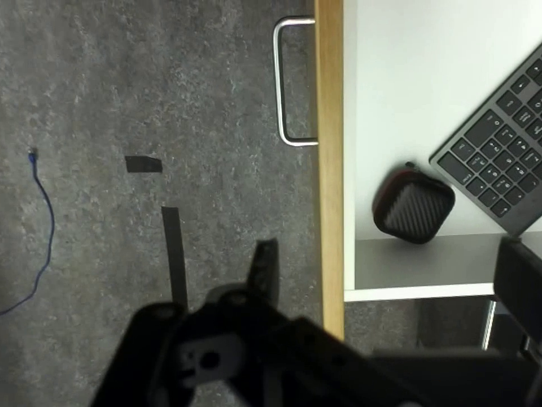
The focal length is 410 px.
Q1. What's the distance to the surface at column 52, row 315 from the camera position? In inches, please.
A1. Approx. 57.4 in

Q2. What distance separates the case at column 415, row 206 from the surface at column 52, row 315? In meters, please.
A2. Approx. 1.418 m

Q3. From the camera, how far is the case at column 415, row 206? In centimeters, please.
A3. Approx. 40.2 cm

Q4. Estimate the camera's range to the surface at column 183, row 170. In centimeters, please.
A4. Approx. 122.9 cm

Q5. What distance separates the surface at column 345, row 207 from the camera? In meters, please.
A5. Approx. 0.328 m

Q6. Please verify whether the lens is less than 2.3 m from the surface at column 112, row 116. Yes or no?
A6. Yes

